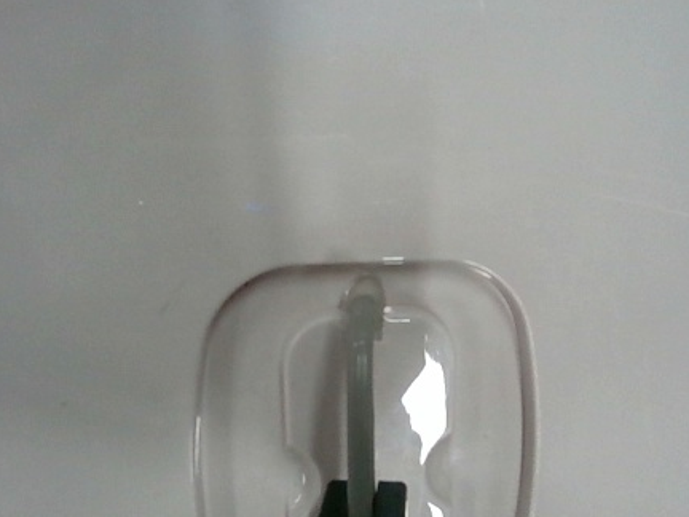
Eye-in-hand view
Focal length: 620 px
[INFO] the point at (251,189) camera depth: 20 centimeters
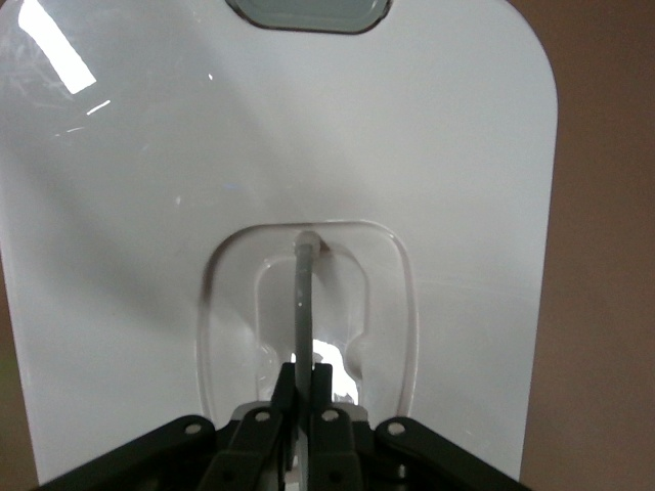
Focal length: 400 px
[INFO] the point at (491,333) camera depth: 20 centimeters
